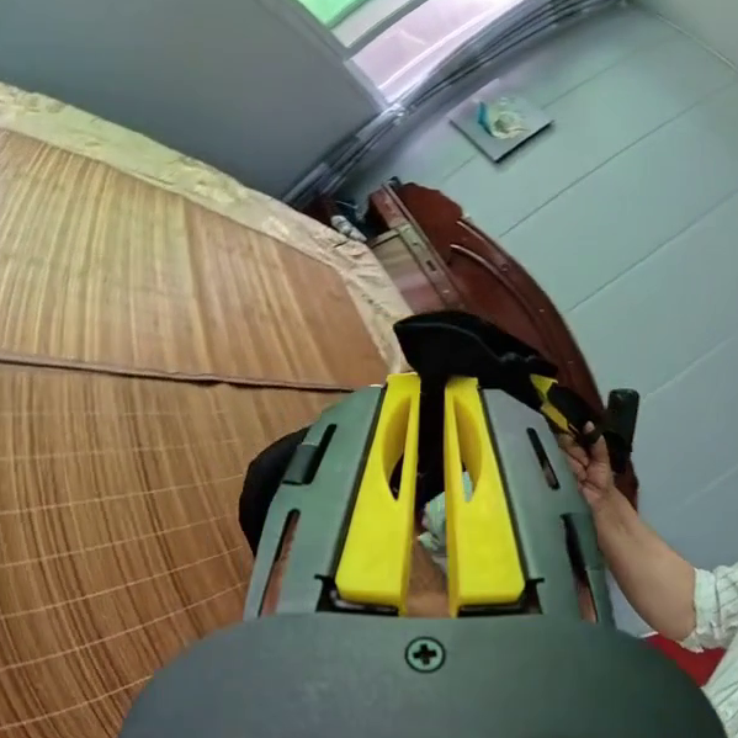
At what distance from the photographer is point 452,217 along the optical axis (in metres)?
2.123

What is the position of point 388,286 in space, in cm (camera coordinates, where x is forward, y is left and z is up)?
(200.2, -10.7, 48.1)

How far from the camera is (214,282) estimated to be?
38.76 inches

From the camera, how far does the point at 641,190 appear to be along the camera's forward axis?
58.38 inches

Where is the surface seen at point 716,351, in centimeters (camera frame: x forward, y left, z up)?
(122.6, -180.5, 11.6)

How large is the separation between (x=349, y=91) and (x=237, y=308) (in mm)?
2009

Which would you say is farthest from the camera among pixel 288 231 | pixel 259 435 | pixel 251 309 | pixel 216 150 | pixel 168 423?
pixel 216 150

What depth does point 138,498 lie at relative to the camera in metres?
0.507

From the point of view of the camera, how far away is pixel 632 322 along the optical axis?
4.970ft

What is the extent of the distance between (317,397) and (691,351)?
1.869 meters

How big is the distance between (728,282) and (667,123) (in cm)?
115.1

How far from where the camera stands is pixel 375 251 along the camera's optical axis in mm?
2173

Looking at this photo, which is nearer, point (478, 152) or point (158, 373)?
point (158, 373)

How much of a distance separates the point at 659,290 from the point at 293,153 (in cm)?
255.2

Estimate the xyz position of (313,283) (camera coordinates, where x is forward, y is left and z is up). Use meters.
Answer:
(1.470, 0.243, 0.361)

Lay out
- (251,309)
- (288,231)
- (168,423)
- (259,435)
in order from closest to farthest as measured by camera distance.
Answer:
(168,423) → (259,435) → (251,309) → (288,231)

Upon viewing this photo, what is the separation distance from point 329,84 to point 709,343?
279.2 cm

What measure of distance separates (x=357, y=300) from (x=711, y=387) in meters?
1.941

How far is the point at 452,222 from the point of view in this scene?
6.920 ft

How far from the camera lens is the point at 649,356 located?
1.452 meters

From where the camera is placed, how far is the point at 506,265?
1880 millimetres

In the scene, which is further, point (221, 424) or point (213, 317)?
point (213, 317)

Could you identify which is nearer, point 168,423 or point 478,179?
point 168,423
